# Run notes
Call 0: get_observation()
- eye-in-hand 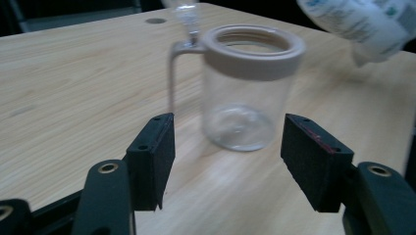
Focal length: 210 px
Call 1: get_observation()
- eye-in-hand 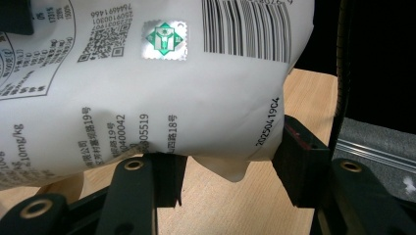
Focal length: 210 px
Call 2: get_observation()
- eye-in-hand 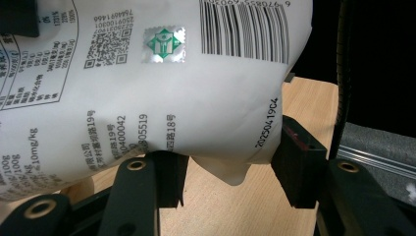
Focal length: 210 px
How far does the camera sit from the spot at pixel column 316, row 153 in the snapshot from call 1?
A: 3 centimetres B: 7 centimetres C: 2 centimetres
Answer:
B
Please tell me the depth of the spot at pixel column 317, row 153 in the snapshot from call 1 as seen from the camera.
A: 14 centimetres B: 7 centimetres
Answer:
B
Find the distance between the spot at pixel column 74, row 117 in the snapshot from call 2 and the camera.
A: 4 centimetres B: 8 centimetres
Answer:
B
